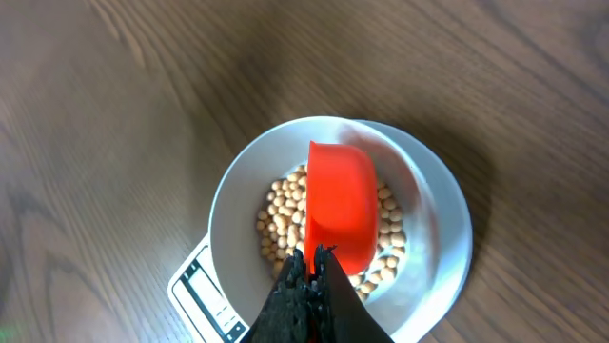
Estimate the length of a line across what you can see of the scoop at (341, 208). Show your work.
Physical size ≈ 2.8 cm
Endpoints: (307, 207), (376, 209)
Apparent size = √((376 − 307)² + (209 − 207)²) = 69 px
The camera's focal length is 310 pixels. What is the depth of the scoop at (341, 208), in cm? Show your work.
Depth = focal length × physical size ÷ apparent size = 310 × 2.8 ÷ 69 = 12.6 cm
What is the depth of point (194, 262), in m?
0.246
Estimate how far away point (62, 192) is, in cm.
33.4
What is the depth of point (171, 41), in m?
0.325
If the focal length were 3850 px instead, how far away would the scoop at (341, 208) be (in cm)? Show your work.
Depth = focal length × physical size ÷ apparent size = 3850 × 2.8 ÷ 69 = 156.2 cm
